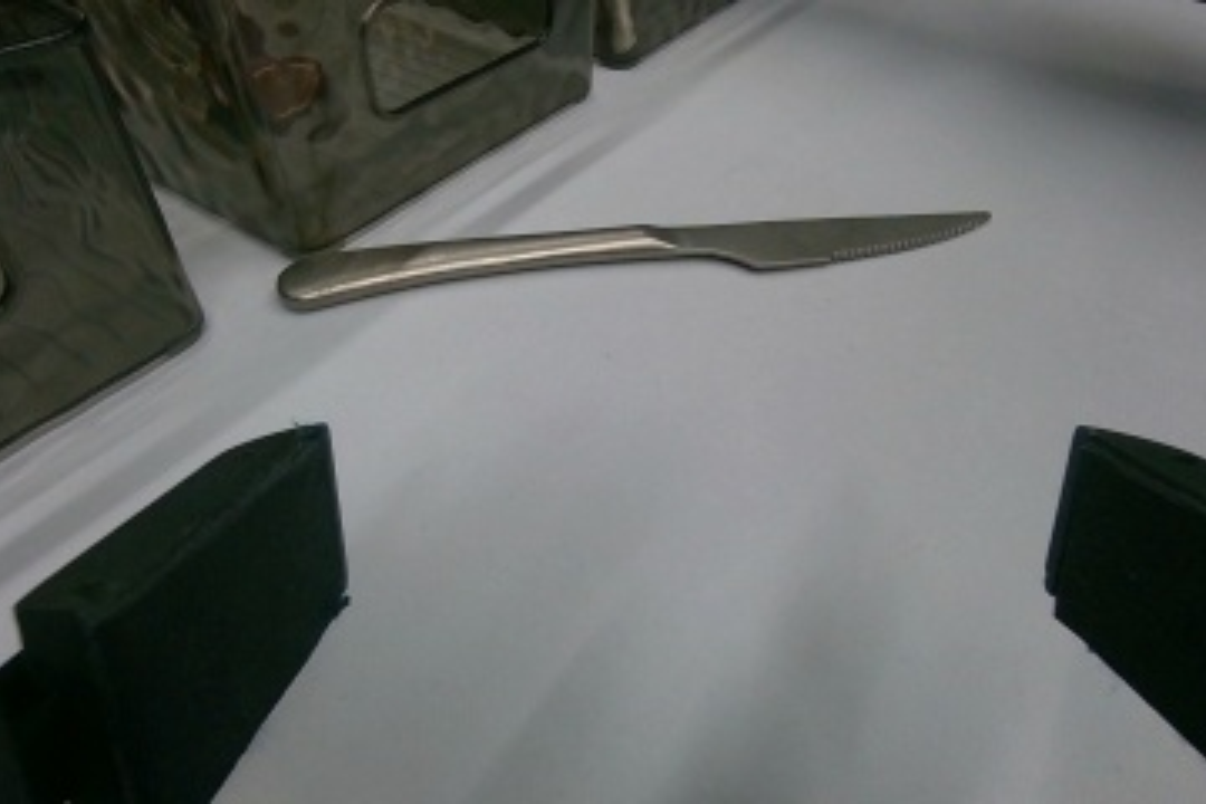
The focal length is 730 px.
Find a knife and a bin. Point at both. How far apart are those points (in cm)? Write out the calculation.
Knife: pixel (624, 256), depth ≈ 22.3 cm
Bin: pixel (336, 102), depth ≈ 19.4 cm
Offset in the image plane ≈ 8.5 cm
Depth offset = 22.3 − 19.4 = 2.9 cm
Distance = √(offset in the image plane² + depth offset²) = √(8.5² + 2.9²) = 9.0 cm
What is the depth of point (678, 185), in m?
0.257
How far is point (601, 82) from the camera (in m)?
0.308
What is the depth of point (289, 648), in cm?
7.4
